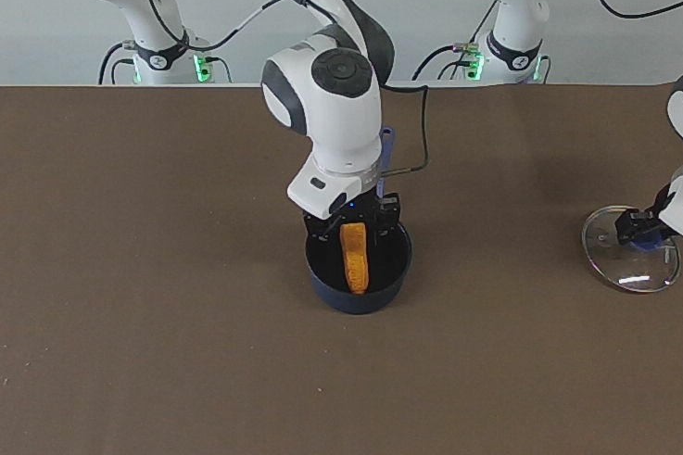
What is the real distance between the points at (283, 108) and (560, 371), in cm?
59.2
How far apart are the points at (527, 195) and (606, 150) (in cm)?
21.3
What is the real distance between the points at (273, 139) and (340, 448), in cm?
60.2
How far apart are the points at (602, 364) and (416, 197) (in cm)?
41.7
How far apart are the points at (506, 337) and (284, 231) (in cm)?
41.7
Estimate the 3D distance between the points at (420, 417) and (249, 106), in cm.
70.9
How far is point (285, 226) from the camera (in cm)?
103.3
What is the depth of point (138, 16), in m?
1.184
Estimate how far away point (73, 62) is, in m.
1.953
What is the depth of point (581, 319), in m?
0.934
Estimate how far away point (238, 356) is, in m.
0.890
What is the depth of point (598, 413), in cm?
84.6
